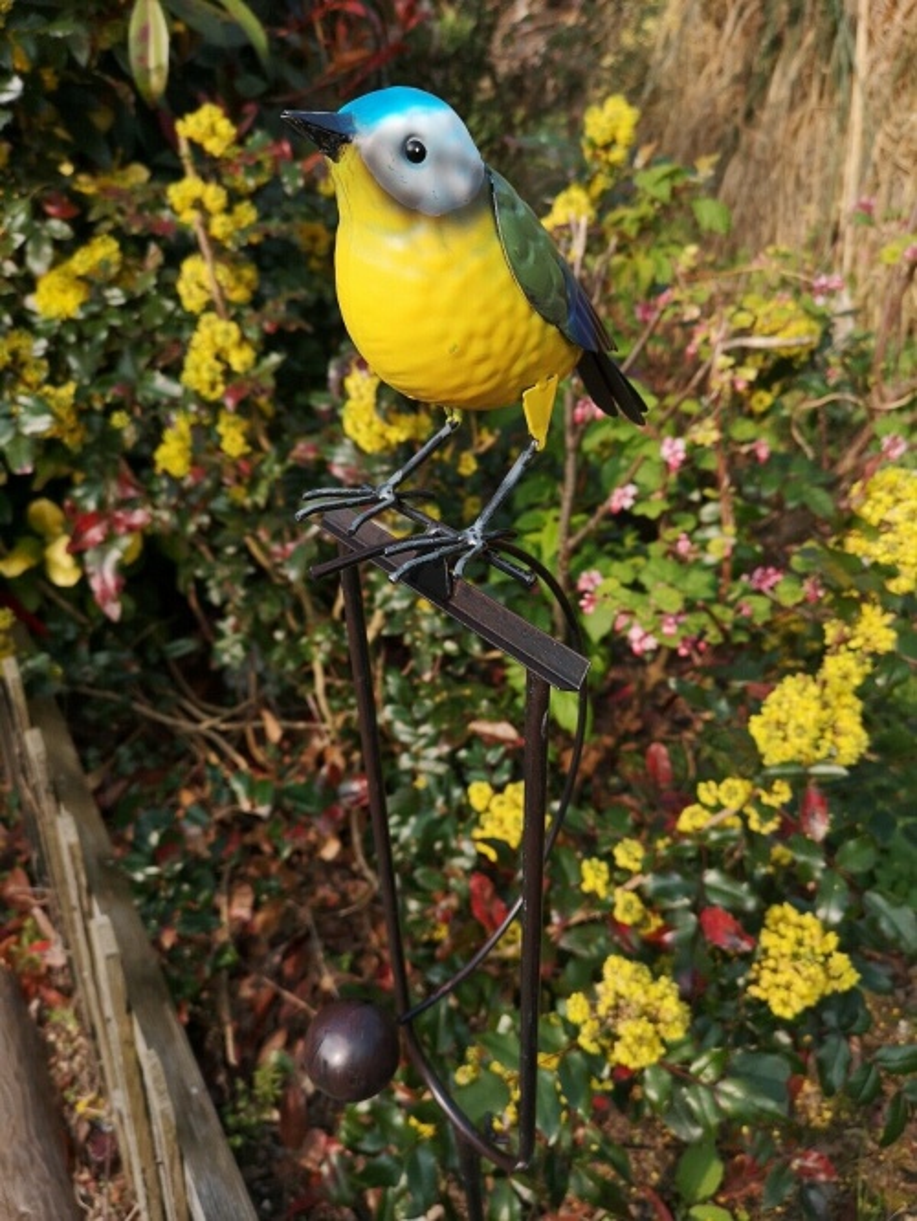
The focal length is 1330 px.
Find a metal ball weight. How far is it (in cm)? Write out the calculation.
Position in the image: (351, 1049)
Edge pixels: (342, 1100), (362, 1001)
Size in the image = √((362 - 342)² + (1100 - 1001)²) = 101 px
Real size ≈ 4.2 cm
Depth = focal length · real size / size in the image = 1330 · 4.2 / 101 = 55.3 cm
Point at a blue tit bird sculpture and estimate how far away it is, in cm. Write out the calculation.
Position in the image: (452, 292)
Edge pixels: (386, 90), (496, 534)
Size in the image = √((496 - 386)² + (534 - 90)²) = 457 px
Real size ≈ 14.5 cm
Depth = focal length · real size / size in the image = 1330 · 14.5 / 457 = 42.2 cm
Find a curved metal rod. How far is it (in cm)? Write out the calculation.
Position in the image: (560, 807)
Edge pixels: (424, 1012), (567, 598)
Size in the image = √((567 - 424)² + (1012 - 598)²) = 438 px
Real size ≈ 18.5 cm
Depth = focal length · real size / size in the image = 1330 · 18.5 / 438 = 56.2 cm
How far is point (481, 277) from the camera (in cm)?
42.1
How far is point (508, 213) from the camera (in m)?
0.432
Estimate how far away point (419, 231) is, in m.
0.412
